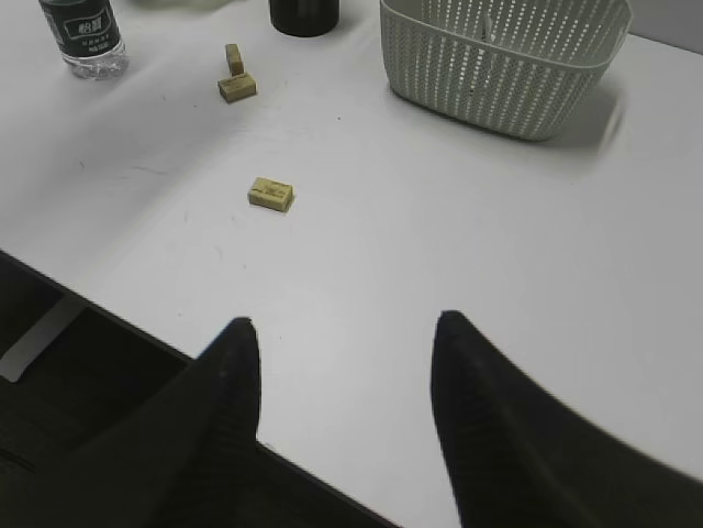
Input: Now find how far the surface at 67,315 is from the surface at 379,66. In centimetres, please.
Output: Around 90.9 cm, point to point.
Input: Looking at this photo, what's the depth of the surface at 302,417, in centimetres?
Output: The surface at 302,417 sits about 33.7 cm away.
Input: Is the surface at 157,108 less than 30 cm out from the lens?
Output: No
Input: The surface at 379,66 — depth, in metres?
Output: Somewhere near 0.564 m.
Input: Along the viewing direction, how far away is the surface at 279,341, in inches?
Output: Looks like 14.5 in.
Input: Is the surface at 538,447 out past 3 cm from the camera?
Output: Yes
